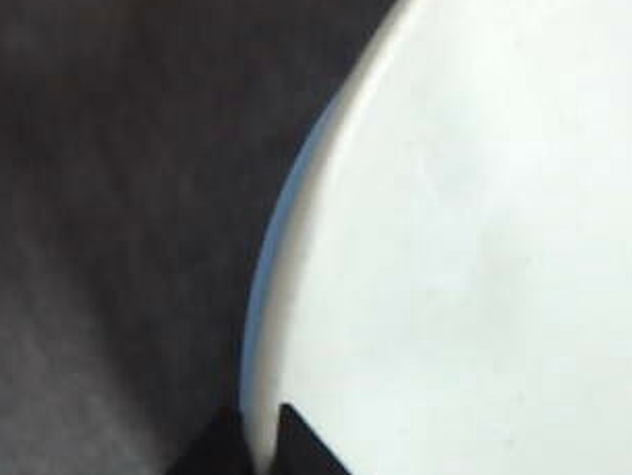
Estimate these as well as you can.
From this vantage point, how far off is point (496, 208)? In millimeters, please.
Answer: 146 millimeters
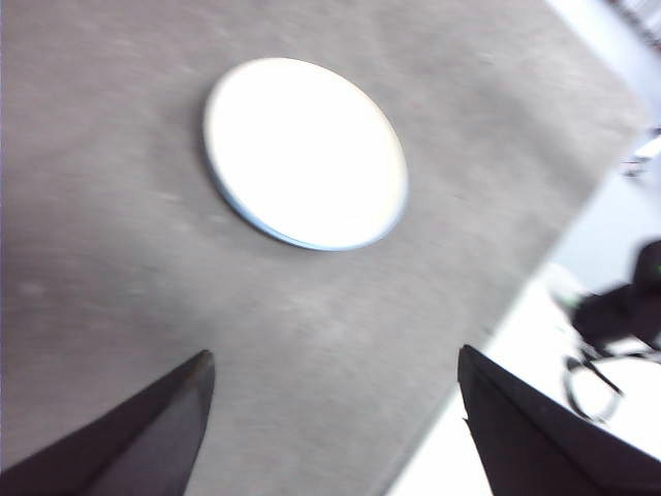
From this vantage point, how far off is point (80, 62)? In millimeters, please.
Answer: 427 millimeters
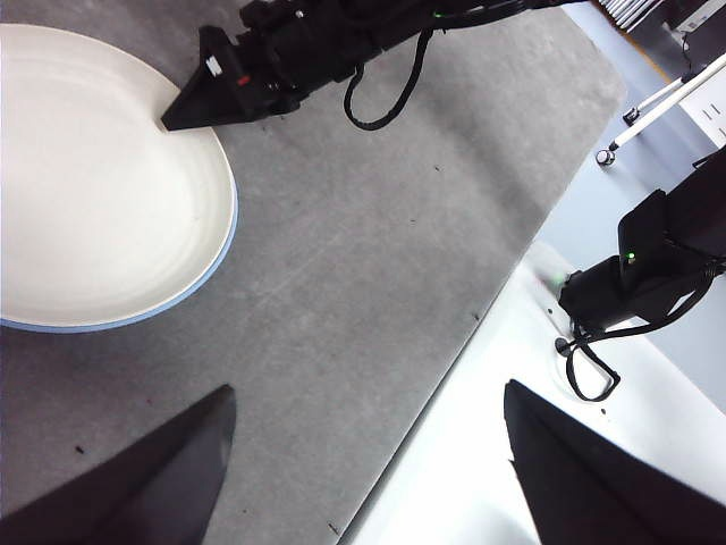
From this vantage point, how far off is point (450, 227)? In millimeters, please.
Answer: 498 millimeters
